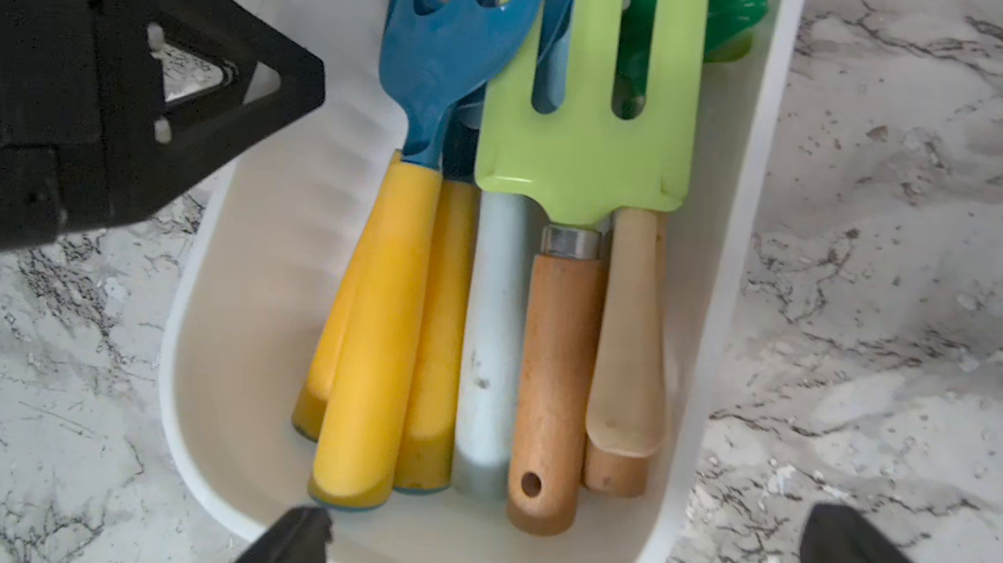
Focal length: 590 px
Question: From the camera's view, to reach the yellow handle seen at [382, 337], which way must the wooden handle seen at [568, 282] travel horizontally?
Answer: left

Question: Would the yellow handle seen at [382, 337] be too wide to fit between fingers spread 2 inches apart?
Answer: no

